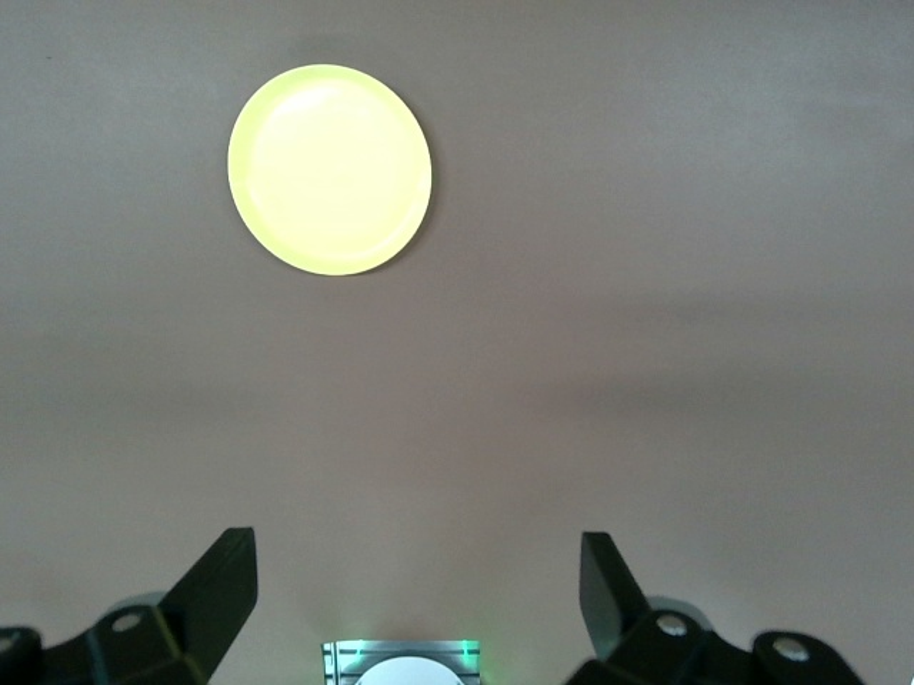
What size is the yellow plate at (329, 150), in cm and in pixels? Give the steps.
Physical span ≈ 18.6 cm
Edges: (329, 64), (329, 274)
Span in the image = 274 - 64 = 210 px
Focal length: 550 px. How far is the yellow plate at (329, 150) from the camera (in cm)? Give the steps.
Depth = focal length × physical span / span in the image = 550 × 18.6 / 210 = 48.7 cm
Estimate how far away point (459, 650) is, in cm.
68.0
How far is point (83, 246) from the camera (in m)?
0.530
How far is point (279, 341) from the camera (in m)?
0.563
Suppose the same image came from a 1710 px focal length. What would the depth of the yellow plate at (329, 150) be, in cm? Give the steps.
Depth = focal length × physical span / span in the image = 1710 × 18.6 / 210 = 151.5 cm
